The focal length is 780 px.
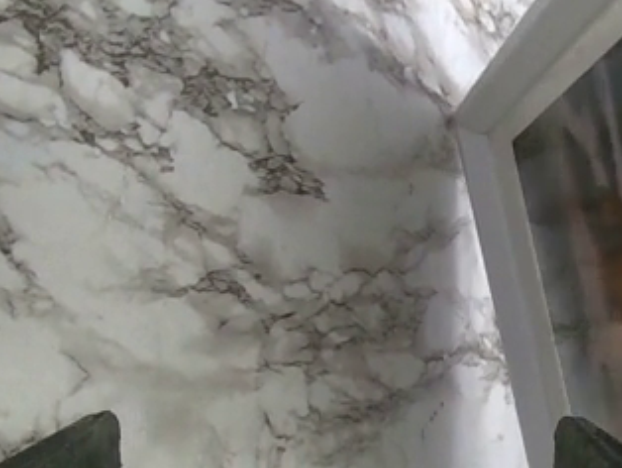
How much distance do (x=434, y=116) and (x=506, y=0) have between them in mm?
182

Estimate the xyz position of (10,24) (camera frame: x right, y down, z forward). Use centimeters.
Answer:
(-11.1, -7.7, 30.9)

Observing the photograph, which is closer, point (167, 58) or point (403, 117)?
point (167, 58)

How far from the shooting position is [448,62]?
60.4cm

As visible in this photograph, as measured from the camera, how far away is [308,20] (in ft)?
1.512

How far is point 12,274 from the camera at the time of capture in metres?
0.302

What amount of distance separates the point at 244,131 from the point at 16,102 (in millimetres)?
130

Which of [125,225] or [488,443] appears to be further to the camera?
[488,443]

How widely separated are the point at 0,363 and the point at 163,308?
0.083 meters

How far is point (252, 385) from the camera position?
1.336ft

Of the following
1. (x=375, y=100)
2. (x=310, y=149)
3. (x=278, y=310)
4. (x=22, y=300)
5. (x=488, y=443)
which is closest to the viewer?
(x=22, y=300)

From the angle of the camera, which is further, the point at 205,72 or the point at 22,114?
the point at 205,72

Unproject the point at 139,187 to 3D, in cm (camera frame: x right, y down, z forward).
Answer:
(-7.5, -2.0, 35.4)

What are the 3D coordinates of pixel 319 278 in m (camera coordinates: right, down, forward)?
(0.006, 0.027, 0.459)

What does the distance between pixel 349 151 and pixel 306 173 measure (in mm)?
49

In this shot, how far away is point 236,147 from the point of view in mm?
407

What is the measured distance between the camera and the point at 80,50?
1.095 feet

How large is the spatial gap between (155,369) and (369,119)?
0.764 feet

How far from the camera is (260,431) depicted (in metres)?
0.411

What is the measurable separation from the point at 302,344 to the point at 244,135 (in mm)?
120

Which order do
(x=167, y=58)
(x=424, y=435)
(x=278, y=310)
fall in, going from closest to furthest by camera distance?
(x=167, y=58)
(x=278, y=310)
(x=424, y=435)

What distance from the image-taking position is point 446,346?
58.9 centimetres

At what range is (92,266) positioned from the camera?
33.2 cm
